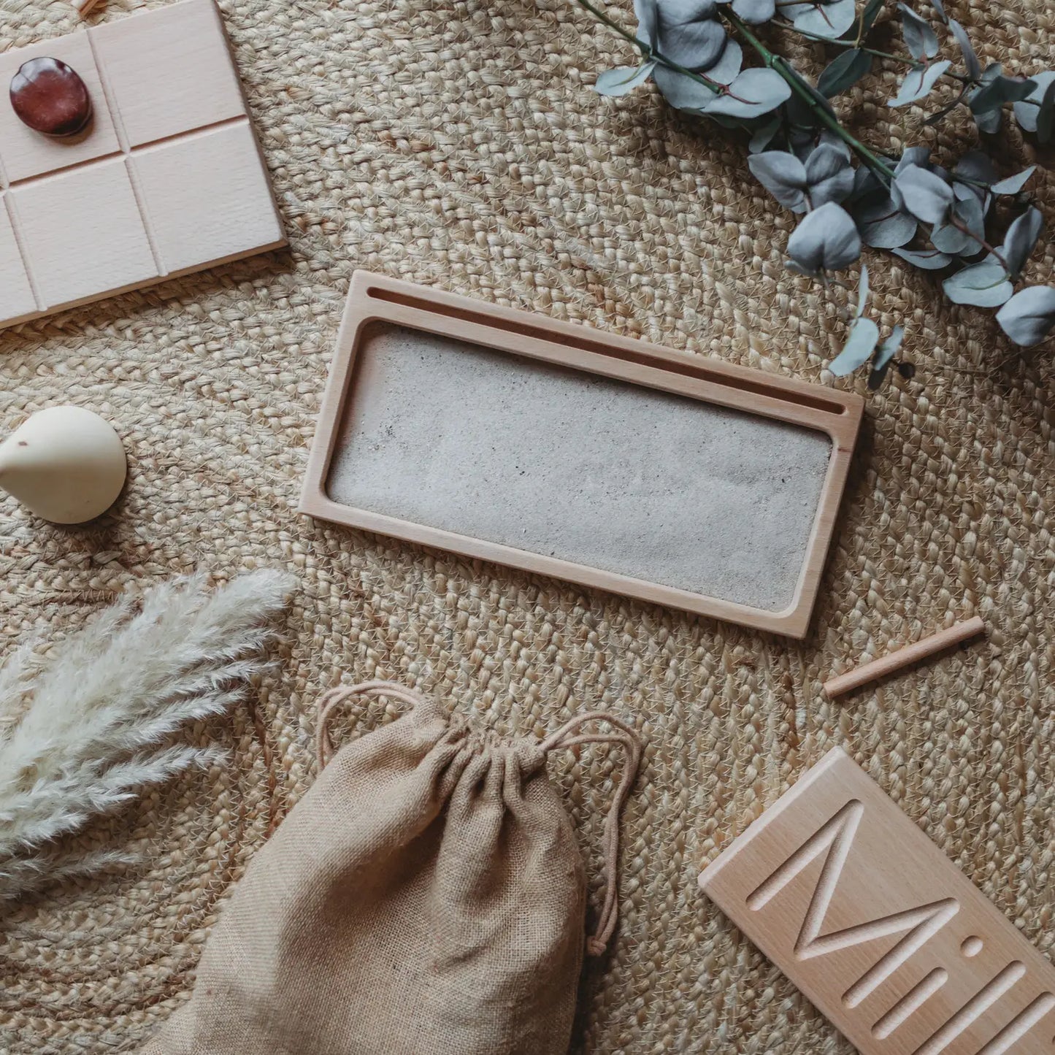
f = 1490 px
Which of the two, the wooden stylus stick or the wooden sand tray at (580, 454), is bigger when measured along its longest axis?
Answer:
The wooden sand tray
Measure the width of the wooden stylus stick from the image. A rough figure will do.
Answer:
1 centimeter
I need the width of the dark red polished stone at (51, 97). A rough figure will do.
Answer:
4 centimeters
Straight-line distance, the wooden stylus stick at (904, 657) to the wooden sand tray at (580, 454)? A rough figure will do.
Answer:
22 centimeters
